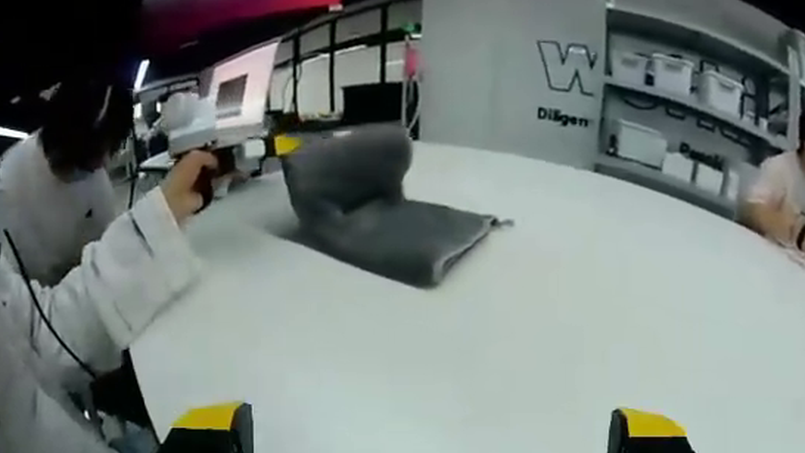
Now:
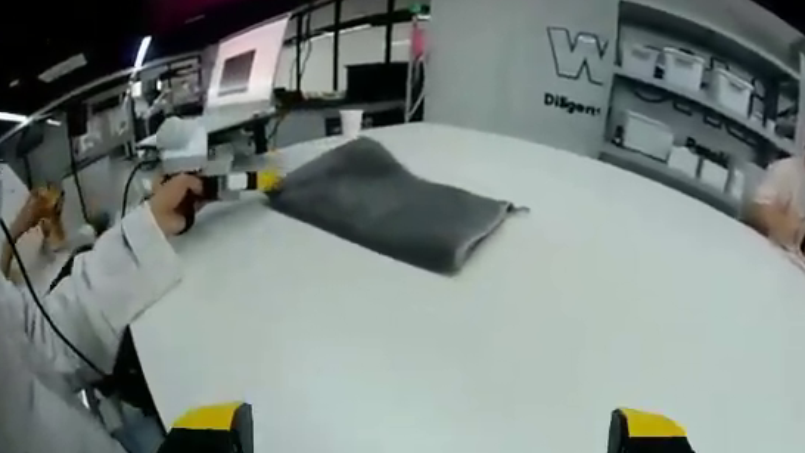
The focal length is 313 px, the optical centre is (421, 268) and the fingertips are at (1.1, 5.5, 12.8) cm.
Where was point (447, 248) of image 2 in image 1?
[427, 262]
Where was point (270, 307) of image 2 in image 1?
[262, 321]
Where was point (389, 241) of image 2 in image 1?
[374, 258]
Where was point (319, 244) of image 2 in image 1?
[311, 262]
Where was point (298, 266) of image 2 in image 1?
[289, 283]
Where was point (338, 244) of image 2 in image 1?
[327, 262]
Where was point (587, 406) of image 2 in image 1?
[584, 412]
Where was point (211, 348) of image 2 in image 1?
[209, 360]
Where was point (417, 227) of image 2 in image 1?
[402, 244]
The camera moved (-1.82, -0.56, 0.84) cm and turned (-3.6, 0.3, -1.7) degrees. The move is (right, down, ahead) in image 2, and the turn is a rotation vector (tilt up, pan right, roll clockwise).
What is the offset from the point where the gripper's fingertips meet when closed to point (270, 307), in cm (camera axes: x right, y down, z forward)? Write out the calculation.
In image 1: (262, 321)
Lens distortion: too large to triangulate
Estimated depth ≈ 25.3 cm
Right of the camera ≈ -13.3 cm
Down from the camera ≈ 3.5 cm
From the fingertips = (right, down, depth) - fingertips = (-13.3, 3.5, 25.3) - (1.1, 5.5, 12.8) = (-14.4, -2.0, 12.5) cm
Between the fingers? no
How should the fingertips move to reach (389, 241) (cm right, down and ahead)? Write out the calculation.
In image 1: (374, 258)
Lens distortion: small
With the camera's turn undone = (374, 258) rotated by (3.6, -0.3, 1.7) degrees = (373, 237)
Parallax in x = 373 - 389 = -16 px
Pixels from centre = 373 - 421 = -48 px
Depth = (focal length × move right - pixels from centre × move ahead) / parallax = (313 × (-1.82) - (-48) × 0.84) / (-16) = (-569.66 - (-40.32)) / (-16) = -529.34 / (-16) = 33.1 cm
Right of the camera = (x - centre x) × depth / focal length = (389 - 421) × 33.1 / 313 = -3.4 cm
Down from the camera = (y - centre y) × depth / focal length = (241 - 268) × 33.1 / 313 = -2.9 cm
From the fingertips = (right, down, depth) - fingertips = (-3.4, -2.9, 33.1) - (1.1, 5.5, 12.8) = (-4.5, -8.4, 20.3) cm
Between the fingers? no
